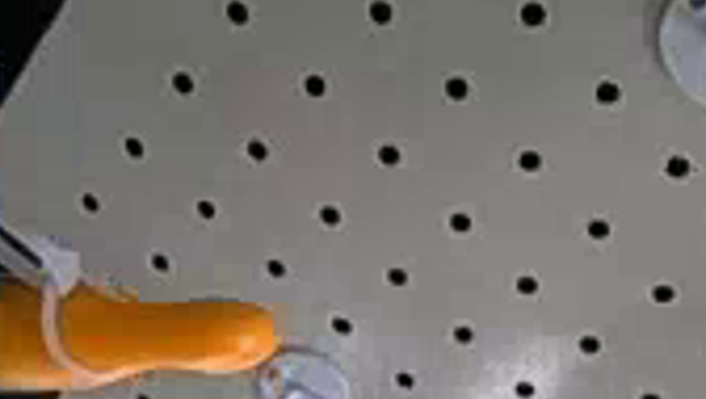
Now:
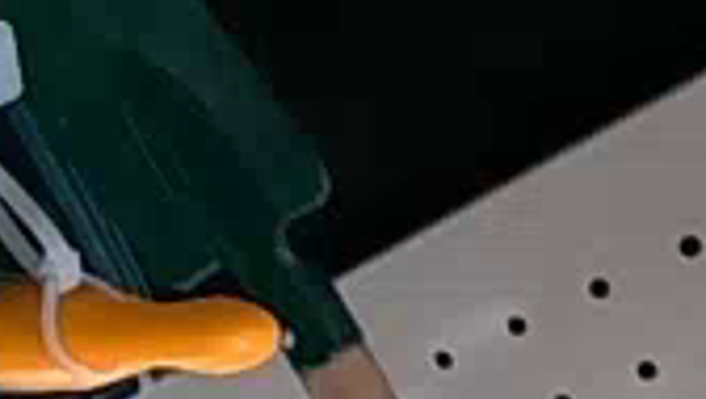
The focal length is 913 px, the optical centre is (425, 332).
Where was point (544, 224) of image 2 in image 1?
[64, 104]
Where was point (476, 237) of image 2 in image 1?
[19, 134]
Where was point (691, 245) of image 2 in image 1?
[189, 83]
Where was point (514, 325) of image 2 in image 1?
[92, 205]
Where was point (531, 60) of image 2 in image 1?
out of view
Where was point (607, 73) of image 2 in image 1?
out of view
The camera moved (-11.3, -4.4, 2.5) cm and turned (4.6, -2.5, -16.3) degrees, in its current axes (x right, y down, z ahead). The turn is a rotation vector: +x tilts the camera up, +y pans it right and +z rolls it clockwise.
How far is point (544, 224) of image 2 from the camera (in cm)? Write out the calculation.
Same point in image 1: (64, 104)
Lens distortion: small
Corrected for the turn = (64, 104) rotated by (-4.6, 2.5, 16.3) degrees = (181, 99)
Parallax in x = 181 - 544 = -363 px
Pixels from centre = 181 - 425 = -244 px
Depth = (focal length · move right - pixels from centre · move ahead) / parallax = (913 · (-11.3) - (-244) · 2.5) / (-363) = (-10316.9 - (-610)) / (-363) = -9706.9 / (-363) = 26.7 cm
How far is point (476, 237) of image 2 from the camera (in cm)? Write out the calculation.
Same point in image 1: (19, 134)
Lens distortion: small
Corrected for the turn = (19, 134) rotated by (-4.6, 2.5, 16.3) degrees = (131, 115)
Parallax in x = 131 - 476 = -345 px
Pixels from centre = 131 - 425 = -294 px
Depth = (focal length · move right - pixels from centre · move ahead) / parallax = (913 · (-11.3) - (-294) · 2.5) / (-345) = (-10316.9 - (-735)) / (-345) = -9581.9 / (-345) = 27.8 cm
